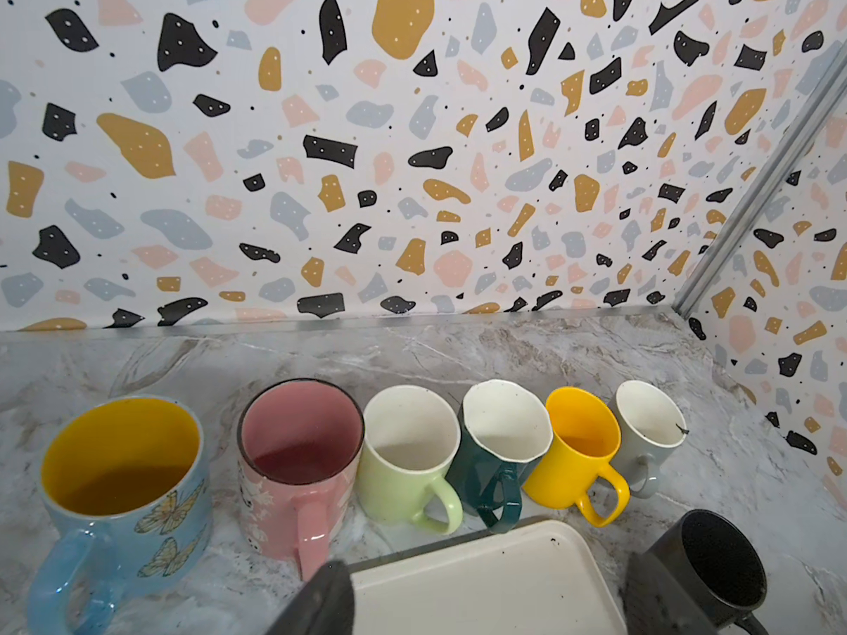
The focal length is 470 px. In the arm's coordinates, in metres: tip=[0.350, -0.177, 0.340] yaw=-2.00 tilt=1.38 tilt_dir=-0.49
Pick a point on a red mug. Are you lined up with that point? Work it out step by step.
Red mug: pixel (301, 426)
Spot straight below the gripper: below the picture
Error right in the picture ≈ -0.084 m
Error up in the picture ≈ 0.213 m
Picture right, in the arm's axes = (cos(yaw), sin(yaw)) = (cos(-2.00), sin(-2.00)) = (-0.416, -0.909)
Picture up, in the arm's axes = (-sin(yaw), cos(yaw)) = (0.909, -0.416)
Move = error right × picture right + error up × picture up = -0.084 × (-0.416, -0.909) + 0.213 × (0.909, -0.416) = (0.229, -0.012) m
Goal = tip + move = (0.350, -0.177) + (0.229, -0.012) = (0.579, -0.189) m
Distance to move = √(0.229² + (-0.012)²) = 0.229 m
Lined up (within 0.02 m)? 0.229 ≥ 0.02, so no
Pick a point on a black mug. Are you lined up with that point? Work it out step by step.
Black mug: pixel (705, 549)
Spot straight below the gripper: below the picture
Error right in the picture ≈ 0.298 m
Error up in the picture ≈ 0.180 m
Picture right, in the arm's axes = (cos(yaw), sin(yaw)) = (cos(-2.00), sin(-2.00)) = (-0.416, -0.909)
Picture up, in the arm's axes = (-sin(yaw), cos(yaw)) = (0.909, -0.416)
Move = error right × picture right + error up × picture up = 0.298 × (-0.416, -0.909) + 0.180 × (0.909, -0.416) = (0.040, -0.346) m
Goal = tip + move = (0.350, -0.177) + (0.040, -0.346) = (0.390, -0.523) m
Distance to move = √(0.040² + (-0.346)²) = 0.348 m
Lined up (within 0.02 m)? 0.348 ≥ 0.02, so no
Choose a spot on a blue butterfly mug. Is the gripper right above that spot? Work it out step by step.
Blue butterfly mug: pixel (128, 458)
Spot straight below the gripper: below the picture
Error right in the picture ≈ -0.192 m
Error up in the picture ≈ 0.169 m
Picture right, in the arm's axes = (cos(yaw), sin(yaw)) = (cos(-2.00), sin(-2.00)) = (-0.416, -0.909)
Picture up, in the arm's axes = (-sin(yaw), cos(yaw)) = (0.909, -0.416)
Move = error right × picture right + error up × picture up = -0.192 × (-0.416, -0.909) + 0.169 × (0.909, -0.416) = (0.233, 0.104) m
Goal = tip + move = (0.350, -0.177) + (0.233, 0.104) = (0.583, -0.073) m
Distance to move = √(0.233² + 0.104²) = 0.255 m
Lined up (within 0.02 m)? 0.255 ≥ 0.02, so no
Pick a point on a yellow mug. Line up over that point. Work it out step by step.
Yellow mug: pixel (587, 434)
Spot straight below the gripper: below the picture
Error right in the picture ≈ 0.193 m
Error up in the picture ≈ 0.280 m
Picture right, in the arm's axes = (cos(yaw), sin(yaw)) = (cos(-2.00), sin(-2.00)) = (-0.416, -0.909)
Picture up, in the arm's axes = (-sin(yaw), cos(yaw)) = (0.909, -0.416)
Move = error right × picture right + error up × picture up = 0.193 × (-0.416, -0.909) + 0.280 × (0.909, -0.416) = (0.174, -0.292) m
Goal = tip + move = (0.350, -0.177) + (0.174, -0.292) = (0.524, -0.469) m
Distance to move = √(0.174² + (-0.292)²) = 0.340 m
Lined up before moving (within 0.02 m)? 0.340 ≥ 0.02, so no
